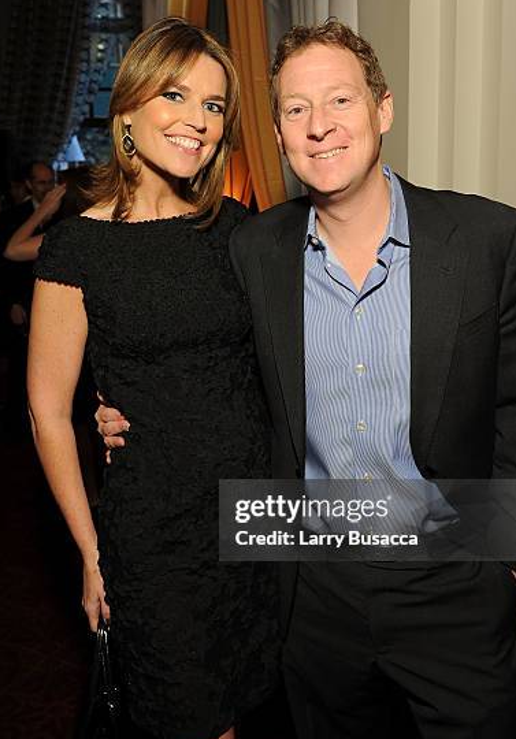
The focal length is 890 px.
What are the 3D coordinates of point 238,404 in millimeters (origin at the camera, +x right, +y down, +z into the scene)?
(-39, 71, 1805)

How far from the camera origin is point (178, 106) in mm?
1782

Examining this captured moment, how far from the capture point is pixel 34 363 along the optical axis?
1.77 metres

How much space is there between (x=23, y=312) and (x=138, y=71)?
3.81m

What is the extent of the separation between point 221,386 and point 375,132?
0.57 m

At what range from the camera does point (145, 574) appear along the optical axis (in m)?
1.79

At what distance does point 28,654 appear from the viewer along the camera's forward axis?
3.17 meters

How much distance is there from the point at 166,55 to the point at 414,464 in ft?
3.03

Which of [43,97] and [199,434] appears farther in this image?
[43,97]

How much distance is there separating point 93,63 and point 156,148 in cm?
914

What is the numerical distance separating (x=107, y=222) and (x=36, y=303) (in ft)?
0.72

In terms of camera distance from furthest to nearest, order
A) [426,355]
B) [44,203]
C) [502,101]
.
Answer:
1. [44,203]
2. [502,101]
3. [426,355]

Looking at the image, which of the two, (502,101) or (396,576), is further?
(502,101)

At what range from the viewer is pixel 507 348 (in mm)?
1627

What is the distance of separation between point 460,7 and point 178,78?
0.97m

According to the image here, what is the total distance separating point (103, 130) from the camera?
1058 centimetres

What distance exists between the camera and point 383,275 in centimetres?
161

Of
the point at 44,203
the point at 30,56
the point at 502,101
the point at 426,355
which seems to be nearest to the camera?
the point at 426,355

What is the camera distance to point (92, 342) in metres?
1.79

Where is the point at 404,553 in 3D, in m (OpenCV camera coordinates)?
(0.27, 0.34, 1.66)

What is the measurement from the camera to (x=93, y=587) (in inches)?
74.1

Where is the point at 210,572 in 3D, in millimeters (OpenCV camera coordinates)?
(-97, 413, 1814)

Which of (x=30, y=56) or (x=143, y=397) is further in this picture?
(x=30, y=56)
